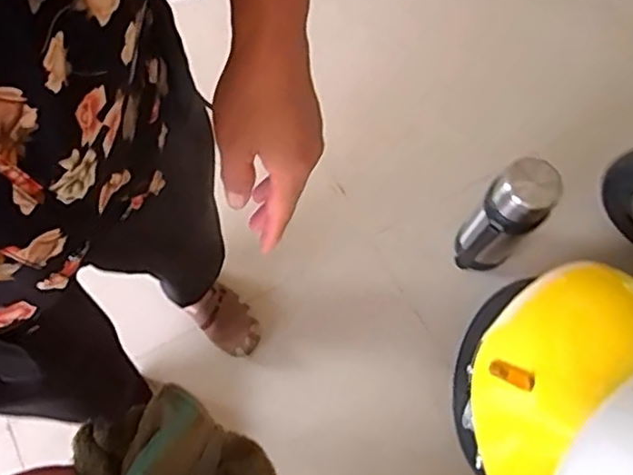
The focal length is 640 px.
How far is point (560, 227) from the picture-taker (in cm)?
143.2

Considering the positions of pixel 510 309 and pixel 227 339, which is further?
pixel 227 339

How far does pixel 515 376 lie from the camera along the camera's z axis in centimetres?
91.4

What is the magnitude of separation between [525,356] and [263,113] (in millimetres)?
748

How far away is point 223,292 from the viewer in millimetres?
1282

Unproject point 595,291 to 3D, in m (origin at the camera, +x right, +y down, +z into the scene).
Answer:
(0.400, 0.075, 0.963)

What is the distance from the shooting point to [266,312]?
4.233ft

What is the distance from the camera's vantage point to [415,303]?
52.17 inches

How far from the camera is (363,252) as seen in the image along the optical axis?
1.363 metres

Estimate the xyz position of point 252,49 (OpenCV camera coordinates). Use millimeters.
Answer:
(-37, -107, 352)

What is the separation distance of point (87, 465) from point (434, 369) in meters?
0.898

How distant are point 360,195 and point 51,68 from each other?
120.0cm

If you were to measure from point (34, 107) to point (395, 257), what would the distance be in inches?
46.37

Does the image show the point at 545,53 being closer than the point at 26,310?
No

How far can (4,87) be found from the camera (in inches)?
8.18

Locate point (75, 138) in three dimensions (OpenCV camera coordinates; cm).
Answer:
(-9.4, -3.9, 24.0)

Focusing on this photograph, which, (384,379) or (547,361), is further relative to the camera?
(384,379)

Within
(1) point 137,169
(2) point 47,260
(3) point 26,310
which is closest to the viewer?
(2) point 47,260

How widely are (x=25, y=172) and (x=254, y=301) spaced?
107.3 centimetres

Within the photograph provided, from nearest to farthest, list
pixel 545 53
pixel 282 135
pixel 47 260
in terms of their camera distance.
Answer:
pixel 47 260
pixel 282 135
pixel 545 53

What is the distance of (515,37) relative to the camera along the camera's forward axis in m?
1.585

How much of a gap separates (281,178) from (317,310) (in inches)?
36.49

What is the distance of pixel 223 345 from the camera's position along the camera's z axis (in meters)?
1.248
